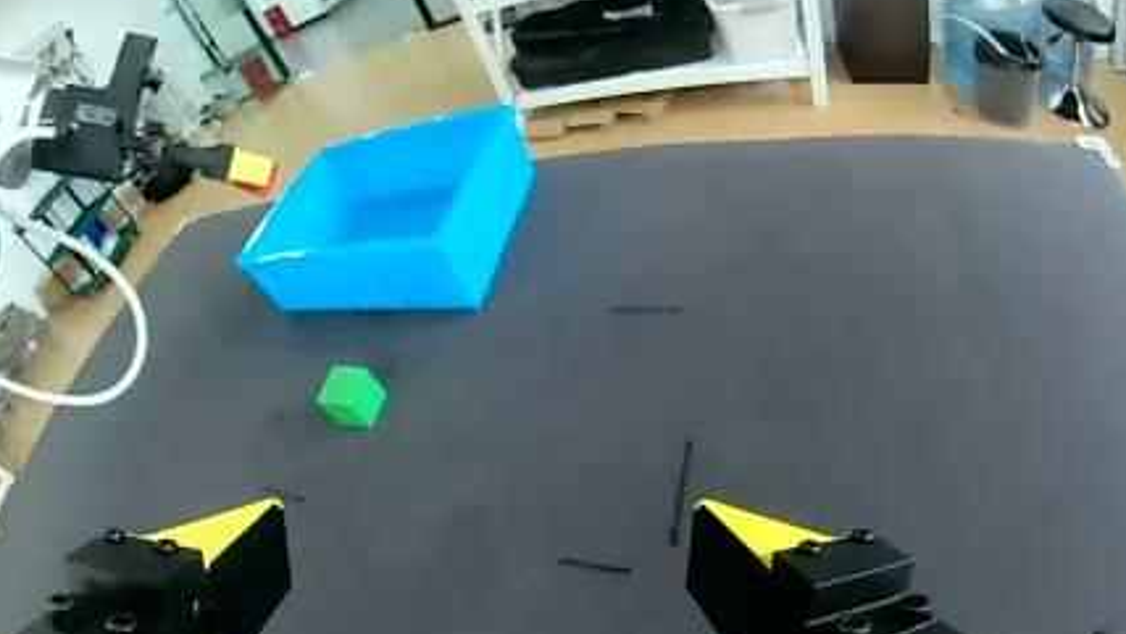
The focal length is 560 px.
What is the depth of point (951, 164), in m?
0.315
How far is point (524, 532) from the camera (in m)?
0.279
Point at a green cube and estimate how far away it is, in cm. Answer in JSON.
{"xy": [353, 395], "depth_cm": 35.5}
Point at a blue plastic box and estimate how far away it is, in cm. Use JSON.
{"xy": [398, 217], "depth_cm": 52.5}
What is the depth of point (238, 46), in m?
3.683
